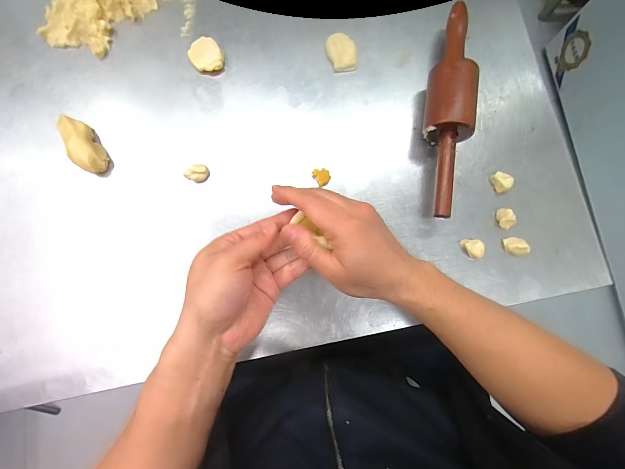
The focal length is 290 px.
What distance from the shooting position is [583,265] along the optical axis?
0.398m

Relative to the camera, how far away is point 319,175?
1.332 feet

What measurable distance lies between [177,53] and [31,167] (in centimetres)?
27.0

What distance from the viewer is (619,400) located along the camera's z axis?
249 millimetres

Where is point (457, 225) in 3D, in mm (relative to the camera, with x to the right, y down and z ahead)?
(199, -13, 402)

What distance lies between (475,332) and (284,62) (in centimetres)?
43.0

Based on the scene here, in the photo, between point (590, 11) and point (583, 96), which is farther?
point (583, 96)

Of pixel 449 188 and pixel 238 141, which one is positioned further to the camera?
pixel 238 141

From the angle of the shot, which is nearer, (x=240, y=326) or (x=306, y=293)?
(x=240, y=326)

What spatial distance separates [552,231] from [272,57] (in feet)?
1.538

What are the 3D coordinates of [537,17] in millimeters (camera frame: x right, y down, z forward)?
(1141, -1102, 1488)

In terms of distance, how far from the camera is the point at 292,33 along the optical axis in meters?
0.438

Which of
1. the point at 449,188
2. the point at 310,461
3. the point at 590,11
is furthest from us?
the point at 590,11

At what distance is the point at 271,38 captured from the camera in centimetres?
44.2

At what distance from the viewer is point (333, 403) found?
12.11 inches

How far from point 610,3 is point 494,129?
1.267 meters

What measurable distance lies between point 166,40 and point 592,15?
1.595m

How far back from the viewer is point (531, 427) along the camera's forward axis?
0.280 m

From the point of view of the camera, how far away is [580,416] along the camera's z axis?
249mm

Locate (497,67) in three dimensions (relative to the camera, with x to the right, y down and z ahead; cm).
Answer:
(27.6, -24.9, 43.5)

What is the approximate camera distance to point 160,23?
0.452m

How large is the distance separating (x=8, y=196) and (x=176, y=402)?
0.404 meters

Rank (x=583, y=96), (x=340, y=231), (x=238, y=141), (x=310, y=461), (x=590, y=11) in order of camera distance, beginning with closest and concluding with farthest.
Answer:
(x=340, y=231), (x=310, y=461), (x=238, y=141), (x=590, y=11), (x=583, y=96)
